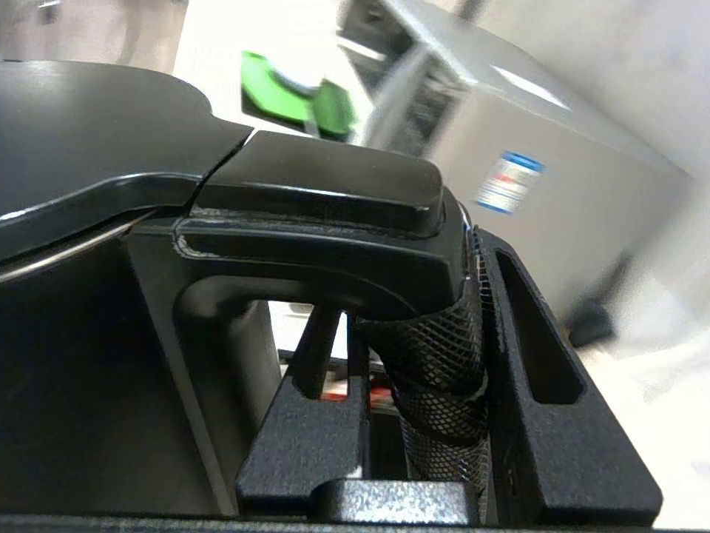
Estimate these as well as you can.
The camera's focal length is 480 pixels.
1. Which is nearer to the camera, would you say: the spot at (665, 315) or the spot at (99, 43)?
The spot at (665, 315)
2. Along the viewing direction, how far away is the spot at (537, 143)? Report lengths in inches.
18.7in
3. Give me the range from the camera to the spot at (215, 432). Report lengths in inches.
4.5in
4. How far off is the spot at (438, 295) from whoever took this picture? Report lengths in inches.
3.3in
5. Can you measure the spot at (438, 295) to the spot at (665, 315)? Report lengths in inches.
25.5in
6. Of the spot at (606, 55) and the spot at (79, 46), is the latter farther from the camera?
Yes
